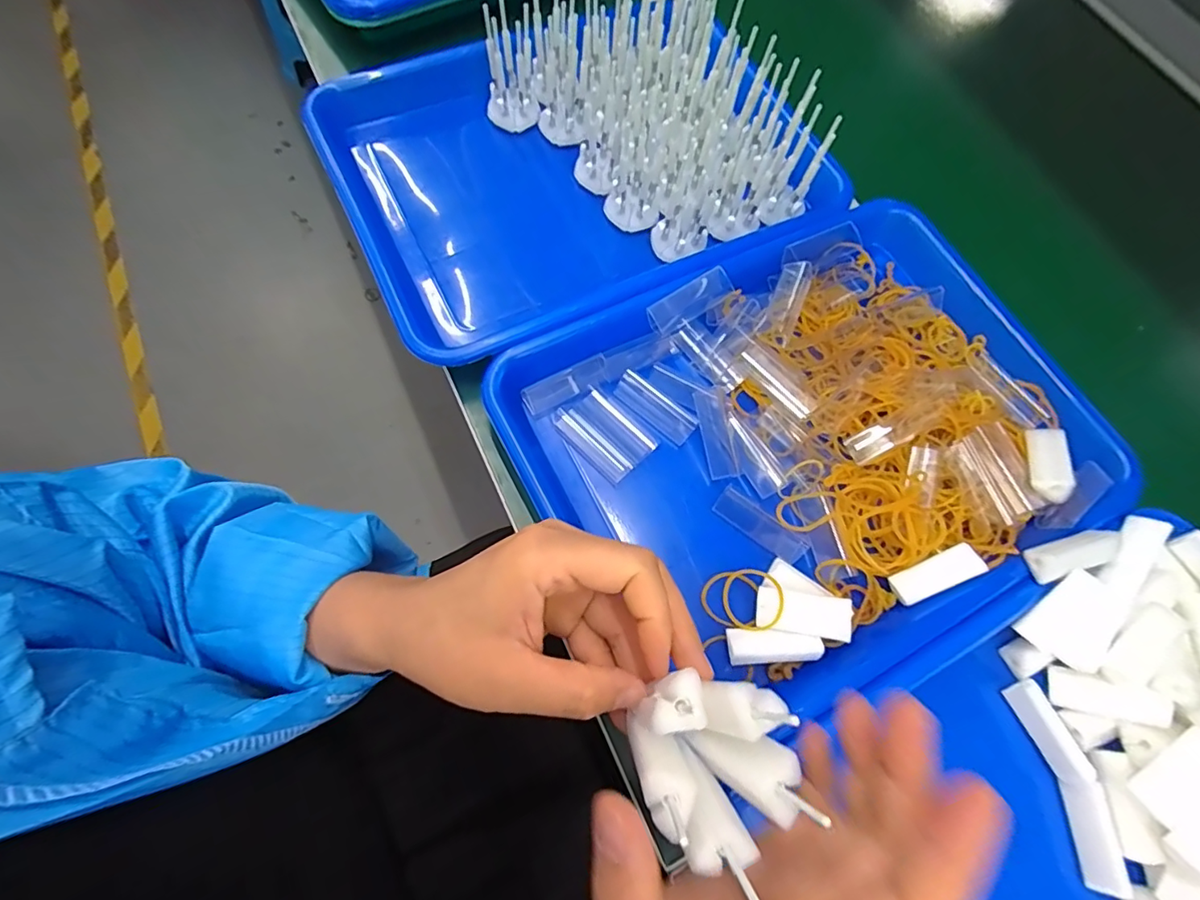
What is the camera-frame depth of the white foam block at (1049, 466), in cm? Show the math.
Edges: (1046, 428), (1055, 504)
True size parallel to the image plane: about 4.3 cm
Size in pixels = sqrt((1055 - 1046)^2 + (504 - 428)^2) = 77 px
Focal length: about 530 px
Distance from the camera = focal length * true size / size in pixels = 530 * 4.3 / 77 = 29.6 cm
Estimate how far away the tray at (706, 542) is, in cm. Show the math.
Edges: (536, 507), (945, 240)
True size parallel to the image plane: about 29.3 cm
Size in pixels = sqrt((945 - 536)^2 + (507 - 240)^2) = 488 px
Distance from the camera = focal length * true size / size in pixels = 530 * 29.3 / 488 = 31.8 cm
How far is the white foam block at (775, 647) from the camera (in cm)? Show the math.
Edges: (727, 646), (825, 646)
True size parallel to the image plane: about 5.0 cm
Size in pixels = 825 - 727 = 98 px
Distance from the camera = focal length * true size / size in pixels = 530 * 5.0 / 98 = 27.0 cm
